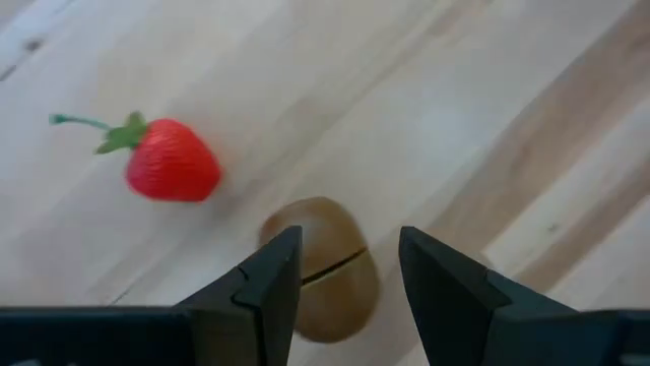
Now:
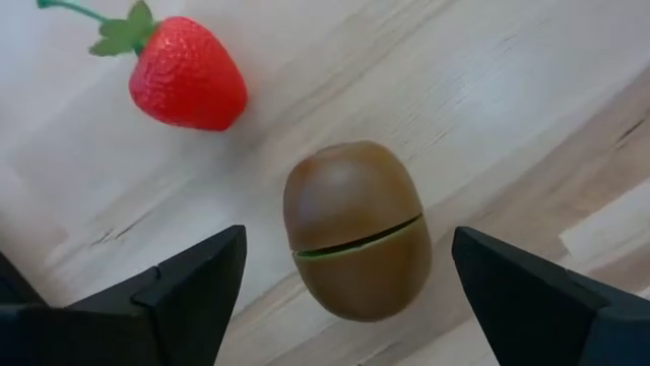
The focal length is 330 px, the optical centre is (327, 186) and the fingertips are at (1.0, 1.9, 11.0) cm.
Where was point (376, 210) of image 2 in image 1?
[331, 247]
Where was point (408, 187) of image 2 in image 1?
[353, 228]
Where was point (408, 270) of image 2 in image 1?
[359, 294]
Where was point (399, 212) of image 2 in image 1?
[347, 248]
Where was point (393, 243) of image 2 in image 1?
[344, 272]
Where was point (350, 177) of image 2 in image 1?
[310, 225]
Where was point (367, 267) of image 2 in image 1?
[327, 295]
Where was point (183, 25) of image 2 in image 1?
[168, 125]
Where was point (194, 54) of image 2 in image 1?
[178, 146]
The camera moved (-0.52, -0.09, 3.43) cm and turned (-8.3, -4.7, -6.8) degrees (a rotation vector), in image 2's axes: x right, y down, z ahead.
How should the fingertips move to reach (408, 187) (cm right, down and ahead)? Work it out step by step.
Match in image 1: (353, 228)
Lens distortion: small
Corrected for the turn = (353, 228) rotated by (8.3, 4.7, 6.8) degrees = (378, 185)
Parallax in x = 378 − 408 = -30 px
Pixels from centre = 378 − 327 = 51 px
Depth = (focal length × move right − pixels from centre × move ahead) / parallax = (330 × (-0.52) − 51 × 3.43) / (-30) = (-171.6 − 174.93) / (-30) = -346.53 / (-30) = 11.6 cm
Right of the camera = (x − centre x) × depth / focal length = (408 − 327) × 11.6 / 330 = 2.8 cm
Down from the camera = (y − centre y) × depth / focal length = (187 − 186) × 11.6 / 330 = 0.0 cm
From the fingertips = (right, down, depth) − fingertips = (2.8, 0.0, 11.6) − (1.0, 1.9, 11.0) = (1.8, -1.9, 0.6) cm
Between the fingers? maybe
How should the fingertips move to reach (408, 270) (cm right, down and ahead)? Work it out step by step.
Match in image 1: (359, 294)
Lens distortion: small
Corrected for the turn = (359, 294) rotated by (8.3, 4.7, 6.8) degrees = (375, 248)
Parallax in x = 375 − 408 = -33 px
Pixels from centre = 375 − 327 = 48 px
Depth = (focal length × move right − pixels from centre × move ahead) / parallax = (330 × (-0.52) − 48 × 3.43) / (-33) = (-171.6 − 164.64) / (-33) = -336.24 / (-33) = 10.2 cm
Right of the camera = (x − centre x) × depth / focal length = (408 − 327) × 10.2 / 330 = 2.5 cm
Down from the camera = (y − centre y) × depth / focal length = (270 − 186) × 10.2 / 330 = 2.6 cm
From the fingertips = (right, down, depth) − fingertips = (2.5, 2.6, 10.2) − (1.0, 1.9, 11.0) = (1.5, 0.7, -0.8) cm
Between the fingers? yes
